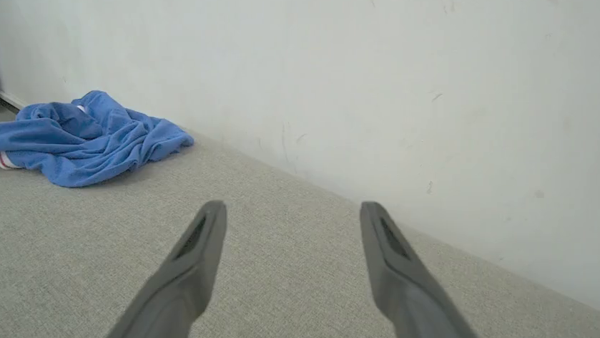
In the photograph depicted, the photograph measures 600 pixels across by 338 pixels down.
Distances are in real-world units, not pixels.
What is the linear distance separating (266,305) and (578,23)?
40.2 cm

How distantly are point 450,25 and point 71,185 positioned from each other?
1.531 feet

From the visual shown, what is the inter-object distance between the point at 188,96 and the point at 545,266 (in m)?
0.684

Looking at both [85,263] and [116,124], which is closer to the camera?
[85,263]

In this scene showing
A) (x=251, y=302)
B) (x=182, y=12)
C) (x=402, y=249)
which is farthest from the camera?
(x=182, y=12)

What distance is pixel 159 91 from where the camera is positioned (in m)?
0.795

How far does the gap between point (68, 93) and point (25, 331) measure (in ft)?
3.451

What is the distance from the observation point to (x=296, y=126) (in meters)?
0.607

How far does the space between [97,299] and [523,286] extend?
1.257ft

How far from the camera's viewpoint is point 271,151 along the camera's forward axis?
0.665 meters

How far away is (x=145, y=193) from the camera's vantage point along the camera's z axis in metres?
0.383

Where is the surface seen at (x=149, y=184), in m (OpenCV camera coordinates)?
(-0.172, 0.017, 0.400)

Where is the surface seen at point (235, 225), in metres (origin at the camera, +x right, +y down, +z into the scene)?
(-0.065, 0.056, 0.352)

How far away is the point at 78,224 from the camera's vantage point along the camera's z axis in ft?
1.070

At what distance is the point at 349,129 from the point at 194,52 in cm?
35.3

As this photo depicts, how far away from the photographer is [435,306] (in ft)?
0.238

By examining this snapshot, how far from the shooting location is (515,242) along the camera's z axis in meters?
0.468

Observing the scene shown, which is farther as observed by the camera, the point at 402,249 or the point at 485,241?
the point at 485,241

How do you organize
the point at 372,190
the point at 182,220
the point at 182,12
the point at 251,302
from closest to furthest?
the point at 251,302, the point at 182,220, the point at 372,190, the point at 182,12

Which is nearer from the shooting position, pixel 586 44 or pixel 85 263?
pixel 85 263

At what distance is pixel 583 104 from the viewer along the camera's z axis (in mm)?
371

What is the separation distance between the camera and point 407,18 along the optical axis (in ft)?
1.444

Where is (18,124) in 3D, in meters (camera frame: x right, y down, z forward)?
(-0.327, -0.052, 0.397)
